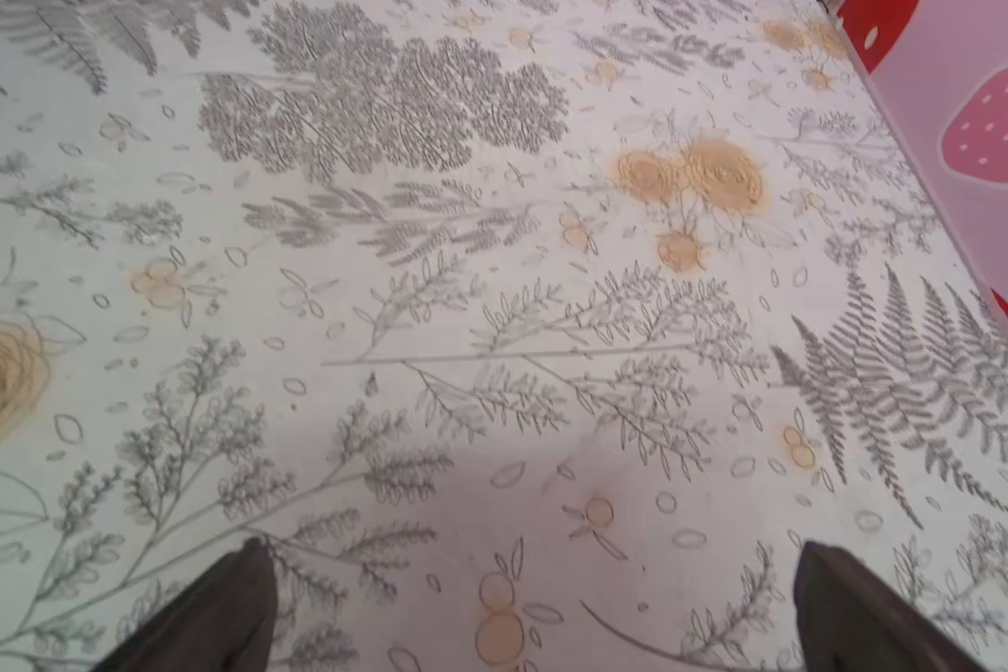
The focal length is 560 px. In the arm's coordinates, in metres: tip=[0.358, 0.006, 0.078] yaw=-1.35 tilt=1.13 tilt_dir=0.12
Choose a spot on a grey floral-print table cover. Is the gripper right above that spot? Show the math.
Grey floral-print table cover: pixel (349, 208)
Going straight down, the gripper lands at: (479, 638)
Gap right in the image ≈ -0.059 m
Gap up in the image ≈ 0.127 m
Image right, in the arm's axes = (cos(yaw), sin(yaw)) = (cos(-1.35), sin(-1.35)) = (0.219, -0.976)
Image up, in the arm's axes = (-sin(yaw), cos(yaw)) = (0.976, 0.219)
Move = gap right × image right + gap up × image up = -0.059 × (0.219, -0.976) + 0.127 × (0.976, 0.219) = (0.111, 0.085) m
New position = tip + move = (0.358, 0.006) + (0.111, 0.085) = (0.469, 0.091) m
Length of the move = √(0.111² + 0.085²) = 0.140 m
Lined up (within 0.02 m)? 0.140 ≥ 0.02, so no
